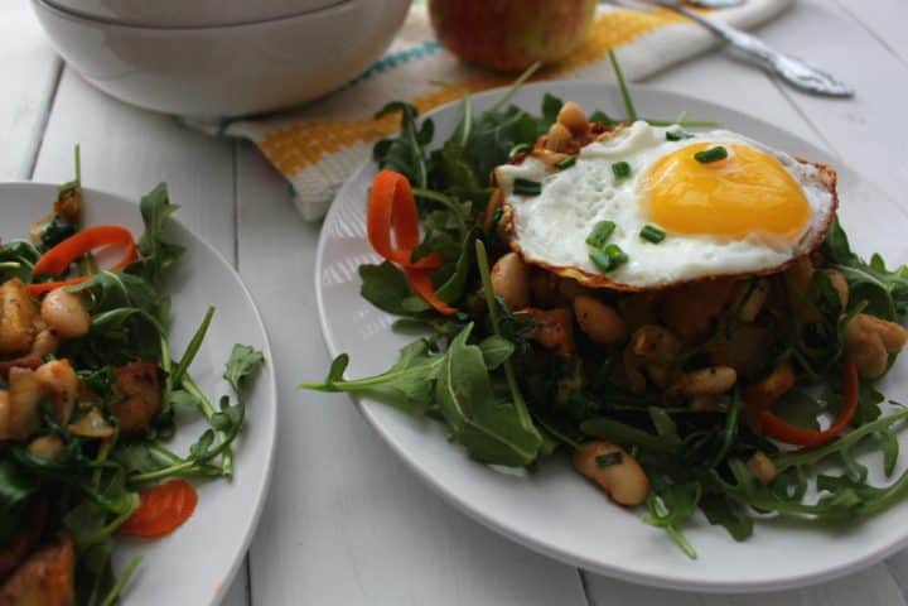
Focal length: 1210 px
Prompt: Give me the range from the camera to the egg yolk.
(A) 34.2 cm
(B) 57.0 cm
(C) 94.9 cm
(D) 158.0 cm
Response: A

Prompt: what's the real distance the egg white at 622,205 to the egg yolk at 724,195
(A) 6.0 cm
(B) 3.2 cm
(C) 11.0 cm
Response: B

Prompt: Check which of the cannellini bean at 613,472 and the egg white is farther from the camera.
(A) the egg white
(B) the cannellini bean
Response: A

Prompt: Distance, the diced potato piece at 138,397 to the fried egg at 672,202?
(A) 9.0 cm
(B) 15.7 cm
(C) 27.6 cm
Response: B

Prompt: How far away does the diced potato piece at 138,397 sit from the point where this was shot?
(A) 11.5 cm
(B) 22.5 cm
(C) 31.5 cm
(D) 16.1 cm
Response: C

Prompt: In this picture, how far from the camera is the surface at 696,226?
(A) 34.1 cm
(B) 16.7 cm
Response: A

